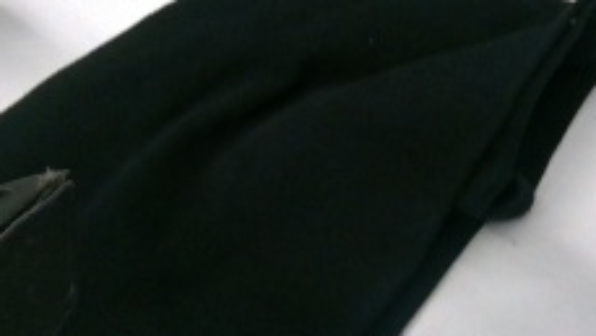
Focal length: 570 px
distance camera the cloth located at 292,173
A) 6.0 inches
B) 8.5 inches
-> B
Can you tell if pixel 511,207 is more than 3 inches away from the camera?
A) Yes
B) No
-> A
Depth of pixel 261,76 from the viewer?
A) 9.3 inches
B) 1.9 inches
C) 3.3 inches
D) 5.5 inches
-> A
